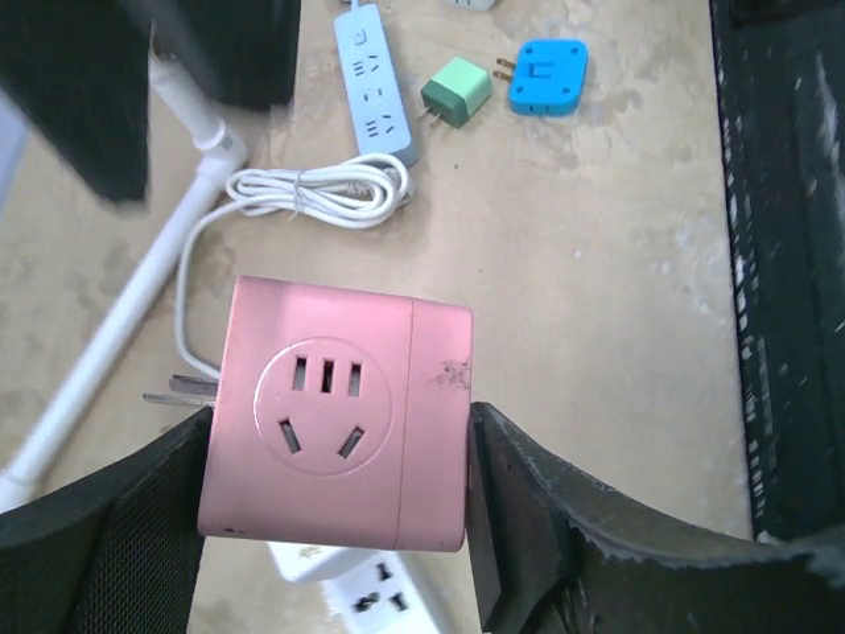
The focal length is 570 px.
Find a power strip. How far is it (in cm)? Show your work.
Position in the image: (383, 132)
Edges: (348, 93), (396, 80)
Apparent span = sqrt((396 - 348)^2 + (93 - 80)^2) = 50 px
Real span ≈ 4.3 cm
Depth = focal length * real span / apparent span = 570 * 4.3 / 50 = 49.0 cm
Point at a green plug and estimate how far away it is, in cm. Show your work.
Position in the image: (457, 91)
Edges: (435, 114), (481, 68)
Apparent span = sqrt((481 - 435)^2 + (114 - 68)^2) = 65 px
Real span ≈ 5.1 cm
Depth = focal length * real span / apparent span = 570 * 5.1 / 65 = 44.7 cm
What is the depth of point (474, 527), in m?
0.129
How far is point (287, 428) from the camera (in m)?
0.123
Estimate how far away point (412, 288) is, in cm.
44.0
